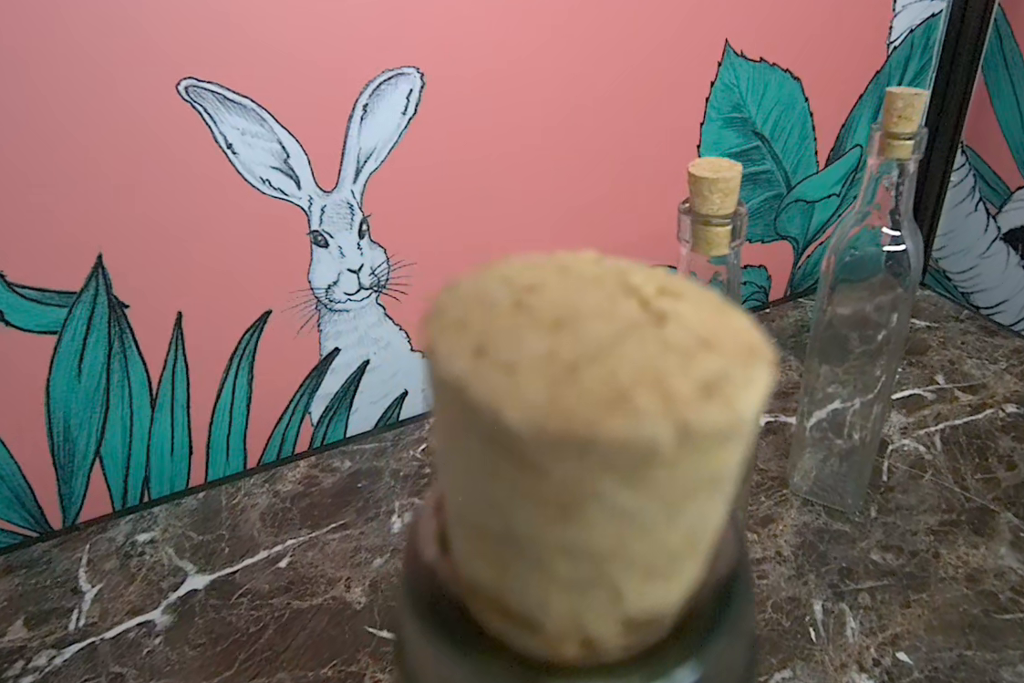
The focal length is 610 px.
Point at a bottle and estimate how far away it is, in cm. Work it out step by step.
Pixel: (868, 280)
Opposite edges: (825, 505), (908, 88)
Span in pixels = √((908 - 825)² + (505 - 88)²) = 425 px
Actual span ≈ 27.2 cm
Distance = focal length × actual span / span in pixels = 610 × 27.2 / 425 = 39.0 cm
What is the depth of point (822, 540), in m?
0.424
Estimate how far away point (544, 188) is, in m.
0.557
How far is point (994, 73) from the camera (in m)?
0.667
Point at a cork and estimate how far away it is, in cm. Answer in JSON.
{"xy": [717, 173], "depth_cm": 25.8}
